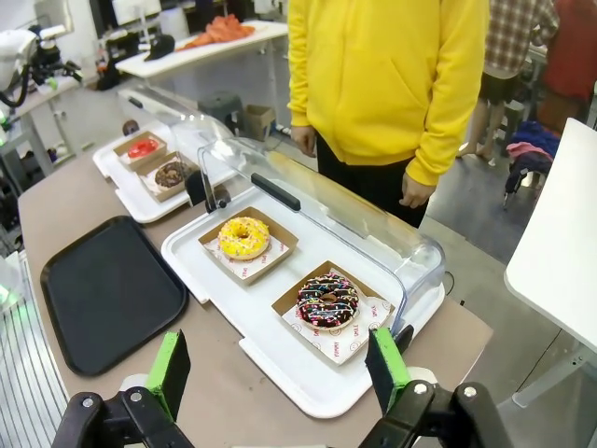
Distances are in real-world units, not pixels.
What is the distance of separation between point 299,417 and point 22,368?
1.877 ft

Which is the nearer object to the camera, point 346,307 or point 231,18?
point 346,307

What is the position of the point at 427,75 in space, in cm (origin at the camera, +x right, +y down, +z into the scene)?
(26.7, -32.3, 61.6)

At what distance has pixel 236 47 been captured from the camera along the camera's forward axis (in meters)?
1.83

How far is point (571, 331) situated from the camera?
453 millimetres

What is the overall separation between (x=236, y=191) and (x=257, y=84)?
8.661 ft

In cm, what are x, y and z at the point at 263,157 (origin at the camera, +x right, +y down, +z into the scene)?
(-5.9, -12.1, 54.8)

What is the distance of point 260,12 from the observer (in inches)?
117.88

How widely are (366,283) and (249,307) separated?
7.72 inches

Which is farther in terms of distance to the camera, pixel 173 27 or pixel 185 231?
pixel 173 27

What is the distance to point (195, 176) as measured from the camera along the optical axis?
2.319 ft

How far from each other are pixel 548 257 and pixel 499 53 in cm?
155.8

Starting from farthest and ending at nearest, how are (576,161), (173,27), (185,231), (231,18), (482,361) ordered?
(173,27)
(231,18)
(482,361)
(576,161)
(185,231)

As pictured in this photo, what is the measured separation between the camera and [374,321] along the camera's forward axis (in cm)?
48.7

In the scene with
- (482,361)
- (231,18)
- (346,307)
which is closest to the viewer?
(346,307)

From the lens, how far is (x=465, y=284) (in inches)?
57.98

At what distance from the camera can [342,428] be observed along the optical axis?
1.280 ft

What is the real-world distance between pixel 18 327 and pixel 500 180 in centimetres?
264.4

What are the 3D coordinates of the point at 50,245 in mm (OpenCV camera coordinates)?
(-604, 37, 666)

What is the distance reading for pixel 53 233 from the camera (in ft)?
2.29

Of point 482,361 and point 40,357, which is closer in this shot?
point 40,357

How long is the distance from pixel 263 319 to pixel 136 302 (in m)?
0.24

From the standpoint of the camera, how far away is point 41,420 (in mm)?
436
